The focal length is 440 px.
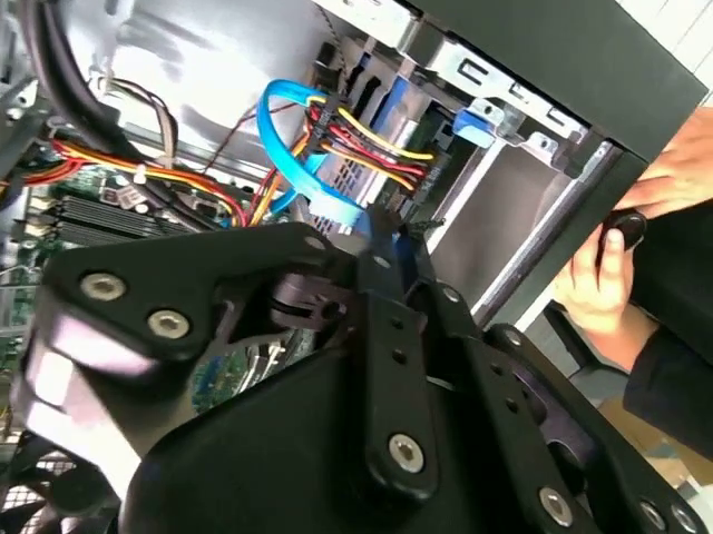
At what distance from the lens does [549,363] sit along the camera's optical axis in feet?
0.374

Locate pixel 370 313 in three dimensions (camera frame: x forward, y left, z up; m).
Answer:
(0.091, -0.003, -0.010)

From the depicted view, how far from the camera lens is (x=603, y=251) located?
0.421m

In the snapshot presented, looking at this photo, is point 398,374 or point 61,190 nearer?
point 398,374

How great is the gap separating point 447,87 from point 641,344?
0.550 m

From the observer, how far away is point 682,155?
1.252ft

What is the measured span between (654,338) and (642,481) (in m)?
0.593

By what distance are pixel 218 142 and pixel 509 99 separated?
21.4cm

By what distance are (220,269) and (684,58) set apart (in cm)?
45.8

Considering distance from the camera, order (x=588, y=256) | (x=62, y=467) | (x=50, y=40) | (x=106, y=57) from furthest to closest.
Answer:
1. (x=588, y=256)
2. (x=62, y=467)
3. (x=106, y=57)
4. (x=50, y=40)

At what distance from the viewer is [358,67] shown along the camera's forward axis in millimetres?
253

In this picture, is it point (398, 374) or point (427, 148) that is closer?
point (398, 374)

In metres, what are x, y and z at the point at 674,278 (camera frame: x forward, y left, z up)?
(0.514, -0.376, -0.017)

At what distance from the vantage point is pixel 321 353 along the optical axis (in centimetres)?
8.7

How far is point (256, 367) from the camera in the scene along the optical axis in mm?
331

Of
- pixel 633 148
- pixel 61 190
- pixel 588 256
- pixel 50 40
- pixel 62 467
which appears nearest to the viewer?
pixel 50 40

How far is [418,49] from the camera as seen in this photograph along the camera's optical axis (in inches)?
5.72

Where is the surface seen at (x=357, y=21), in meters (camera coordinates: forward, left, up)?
(0.135, -0.001, 0.075)

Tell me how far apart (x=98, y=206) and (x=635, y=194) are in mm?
438

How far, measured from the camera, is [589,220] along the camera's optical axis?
0.678 feet

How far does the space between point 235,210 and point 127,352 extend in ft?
0.669

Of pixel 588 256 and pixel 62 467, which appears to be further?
pixel 588 256

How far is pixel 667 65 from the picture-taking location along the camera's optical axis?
17.0cm
